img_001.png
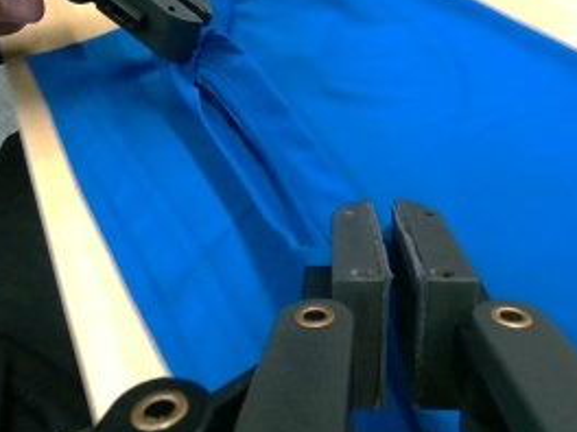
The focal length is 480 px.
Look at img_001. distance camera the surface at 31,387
Its depth is about 248 mm.
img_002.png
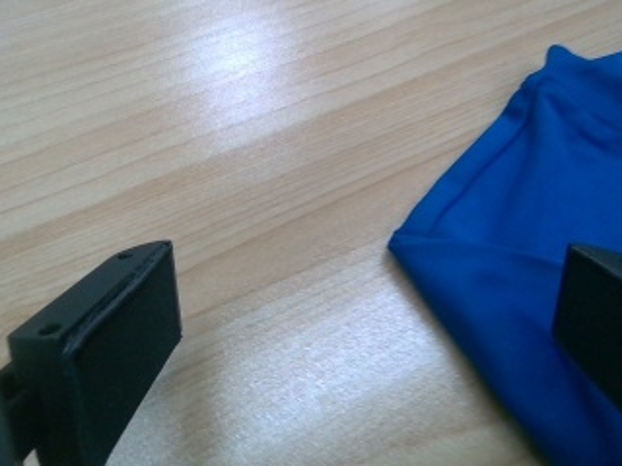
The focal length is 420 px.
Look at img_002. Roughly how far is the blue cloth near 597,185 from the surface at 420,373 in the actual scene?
Estimated: 85 mm.
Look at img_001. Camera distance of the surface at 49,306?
About 270 mm.
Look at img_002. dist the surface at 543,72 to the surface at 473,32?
My estimate is 47 mm.
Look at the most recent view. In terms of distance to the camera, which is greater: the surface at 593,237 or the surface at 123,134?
The surface at 123,134 is the farther one.
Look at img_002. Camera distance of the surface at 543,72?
It's about 141 mm away.
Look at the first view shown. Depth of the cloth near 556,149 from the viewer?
Around 170 mm.
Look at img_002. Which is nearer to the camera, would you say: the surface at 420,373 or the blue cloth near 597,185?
It looks like the surface at 420,373 is nearer.
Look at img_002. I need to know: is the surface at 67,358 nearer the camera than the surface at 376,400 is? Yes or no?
Yes.
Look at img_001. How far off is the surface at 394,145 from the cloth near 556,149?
About 62 mm.
